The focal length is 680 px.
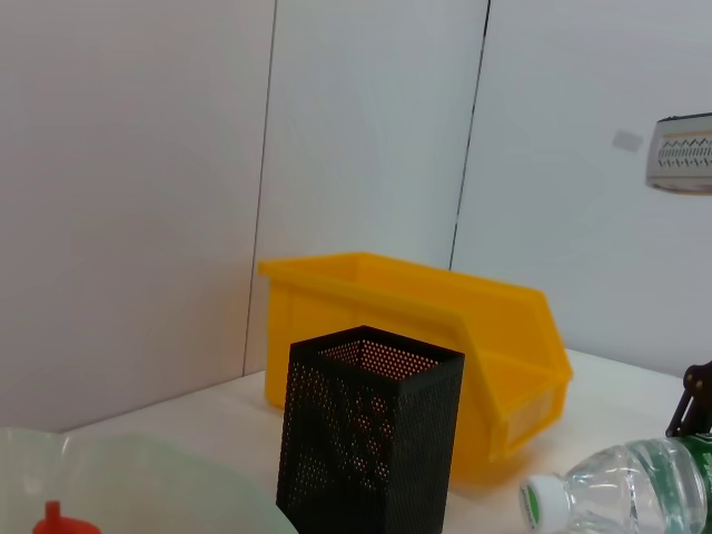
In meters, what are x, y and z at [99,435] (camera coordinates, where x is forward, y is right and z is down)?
(0.467, -0.170, 0.114)

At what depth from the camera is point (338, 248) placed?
69.9 cm

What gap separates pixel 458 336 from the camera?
1.410ft

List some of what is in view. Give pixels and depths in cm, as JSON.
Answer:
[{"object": "pen holder", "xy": [369, 441], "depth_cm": 33.4}, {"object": "yellow trash can", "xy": [445, 323], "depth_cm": 43.5}]

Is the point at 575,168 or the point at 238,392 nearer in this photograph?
the point at 238,392

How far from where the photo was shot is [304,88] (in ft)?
1.985

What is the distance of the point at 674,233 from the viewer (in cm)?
77.7

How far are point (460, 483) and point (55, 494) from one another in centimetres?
25.3

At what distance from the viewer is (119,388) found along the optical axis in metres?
0.496

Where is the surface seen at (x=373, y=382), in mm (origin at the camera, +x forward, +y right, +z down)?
(330, 12, 55)

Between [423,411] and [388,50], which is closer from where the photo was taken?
[423,411]

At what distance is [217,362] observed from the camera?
0.579 meters

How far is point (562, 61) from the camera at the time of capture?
2.707ft

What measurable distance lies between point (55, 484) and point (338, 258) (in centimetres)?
31.5

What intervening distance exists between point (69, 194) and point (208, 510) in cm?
22.5

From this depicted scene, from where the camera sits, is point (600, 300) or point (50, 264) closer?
point (50, 264)

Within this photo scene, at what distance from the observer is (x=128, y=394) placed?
504mm

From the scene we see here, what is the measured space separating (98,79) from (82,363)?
18.9 cm
